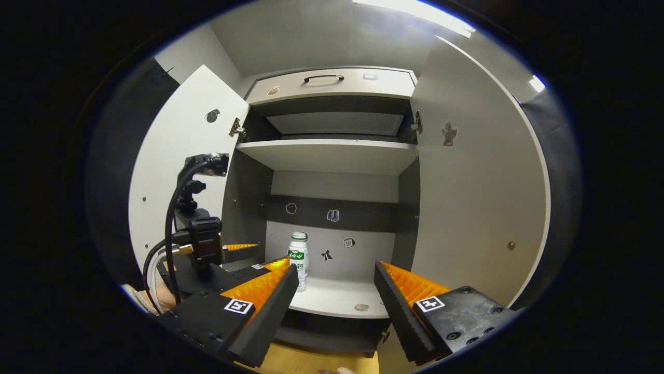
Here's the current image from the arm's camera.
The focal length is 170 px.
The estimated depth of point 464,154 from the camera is 6.2 inches.
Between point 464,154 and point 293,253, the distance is 16.9 inches.
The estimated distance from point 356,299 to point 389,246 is 9.3 inches.
